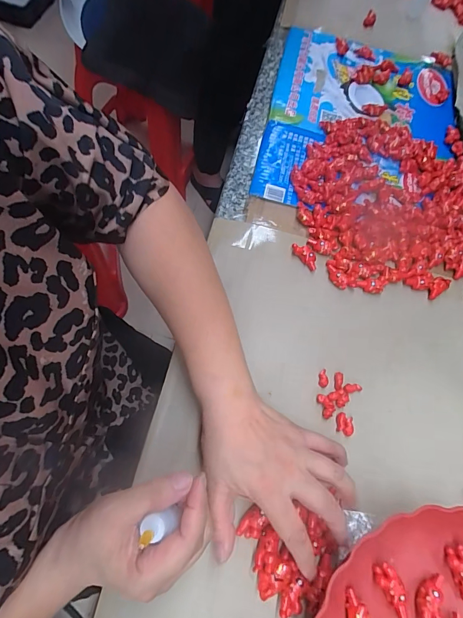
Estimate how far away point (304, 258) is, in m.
0.418
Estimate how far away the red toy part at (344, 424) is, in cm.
35.3
